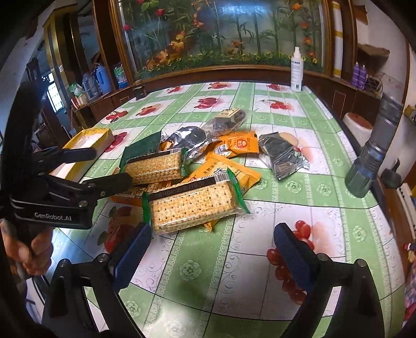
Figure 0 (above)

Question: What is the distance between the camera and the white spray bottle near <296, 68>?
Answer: 390 mm

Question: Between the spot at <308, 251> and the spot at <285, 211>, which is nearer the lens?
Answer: The spot at <308, 251>

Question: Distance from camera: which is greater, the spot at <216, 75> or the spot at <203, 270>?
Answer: The spot at <216, 75>

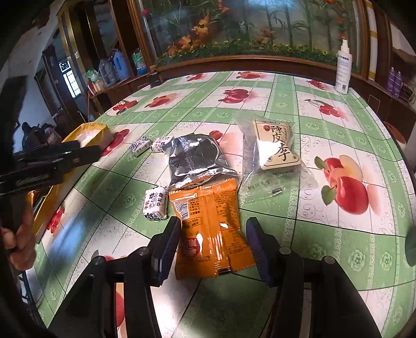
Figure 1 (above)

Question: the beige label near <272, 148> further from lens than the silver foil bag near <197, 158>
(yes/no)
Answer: No

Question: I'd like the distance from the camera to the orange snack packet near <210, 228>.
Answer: 122 mm

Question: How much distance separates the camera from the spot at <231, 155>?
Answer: 191 mm

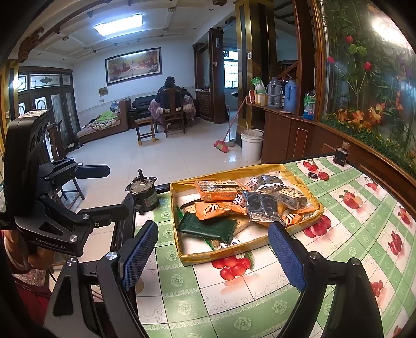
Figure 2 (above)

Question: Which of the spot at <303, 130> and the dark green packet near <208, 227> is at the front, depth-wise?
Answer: The dark green packet near <208, 227>

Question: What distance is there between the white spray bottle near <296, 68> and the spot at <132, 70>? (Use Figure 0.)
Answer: 1495 mm

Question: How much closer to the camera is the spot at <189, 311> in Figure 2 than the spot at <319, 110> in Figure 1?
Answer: 74 mm

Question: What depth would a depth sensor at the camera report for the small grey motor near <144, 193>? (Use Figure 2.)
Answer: 309 mm

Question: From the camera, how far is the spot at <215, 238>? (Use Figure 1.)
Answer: 117 mm

